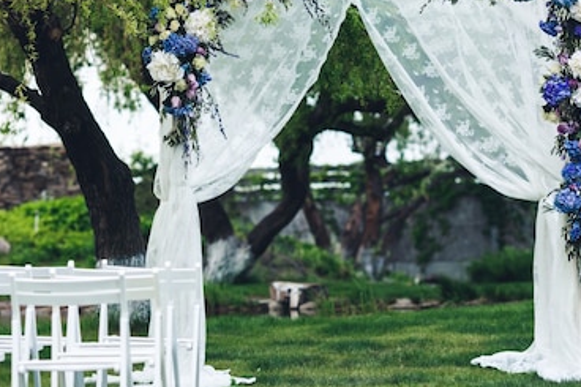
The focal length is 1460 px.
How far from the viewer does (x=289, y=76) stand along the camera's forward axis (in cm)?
956

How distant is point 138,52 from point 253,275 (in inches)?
248

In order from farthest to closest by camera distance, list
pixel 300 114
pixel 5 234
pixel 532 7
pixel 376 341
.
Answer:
pixel 5 234 > pixel 300 114 > pixel 376 341 > pixel 532 7

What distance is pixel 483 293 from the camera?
16944 mm

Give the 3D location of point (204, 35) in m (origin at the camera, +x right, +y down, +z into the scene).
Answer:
(-0.55, -1.00, 9.21)

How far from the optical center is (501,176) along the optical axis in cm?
971

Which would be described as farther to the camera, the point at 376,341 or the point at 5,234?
the point at 5,234

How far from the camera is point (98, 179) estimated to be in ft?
42.2

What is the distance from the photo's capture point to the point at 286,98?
9.55 metres

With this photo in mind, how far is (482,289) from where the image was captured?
16927mm

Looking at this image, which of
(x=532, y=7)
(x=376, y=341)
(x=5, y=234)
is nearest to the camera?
(x=532, y=7)

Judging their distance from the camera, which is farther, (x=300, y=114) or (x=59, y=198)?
(x=59, y=198)

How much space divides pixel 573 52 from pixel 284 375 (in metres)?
2.89

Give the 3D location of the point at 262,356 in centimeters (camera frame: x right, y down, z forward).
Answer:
(-21, 124, 1118)

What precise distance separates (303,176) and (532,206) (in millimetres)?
4467

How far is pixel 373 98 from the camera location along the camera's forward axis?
530 inches

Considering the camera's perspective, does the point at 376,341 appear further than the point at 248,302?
No

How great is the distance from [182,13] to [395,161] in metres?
11.7

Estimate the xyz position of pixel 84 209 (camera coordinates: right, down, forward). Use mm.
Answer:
(-2800, 215, 19764)

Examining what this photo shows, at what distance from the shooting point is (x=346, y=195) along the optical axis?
21.2 meters

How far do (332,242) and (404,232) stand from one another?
1.11m

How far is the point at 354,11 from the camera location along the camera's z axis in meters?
11.7

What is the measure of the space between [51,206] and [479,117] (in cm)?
1143
